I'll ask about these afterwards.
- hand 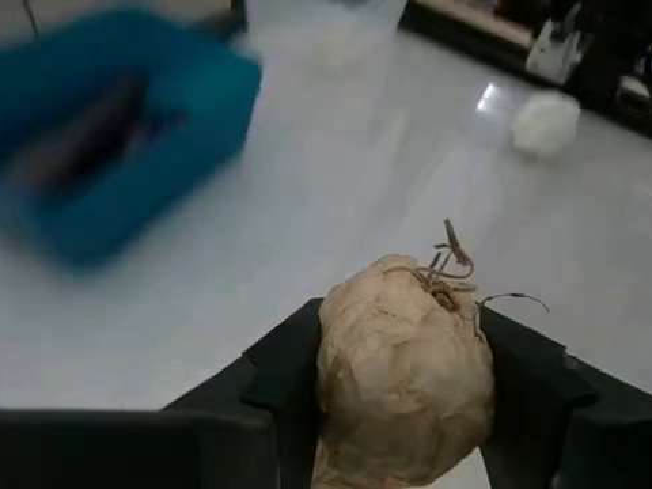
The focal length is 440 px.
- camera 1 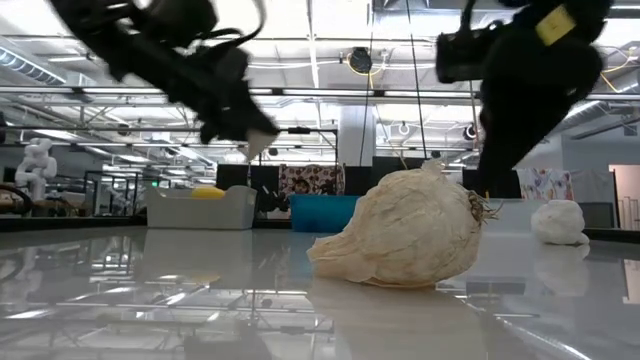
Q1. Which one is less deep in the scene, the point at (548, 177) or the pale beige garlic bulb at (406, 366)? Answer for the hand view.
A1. pale beige garlic bulb at (406, 366)

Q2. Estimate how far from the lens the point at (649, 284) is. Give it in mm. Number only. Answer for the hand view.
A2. 324

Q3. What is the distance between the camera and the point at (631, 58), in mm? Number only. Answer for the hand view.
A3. 463

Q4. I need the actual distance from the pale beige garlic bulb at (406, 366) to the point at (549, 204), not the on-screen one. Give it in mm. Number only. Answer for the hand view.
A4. 346

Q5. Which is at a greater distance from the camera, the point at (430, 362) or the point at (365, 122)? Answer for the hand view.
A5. point at (365, 122)

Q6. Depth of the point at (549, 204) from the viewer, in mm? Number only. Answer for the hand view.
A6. 368

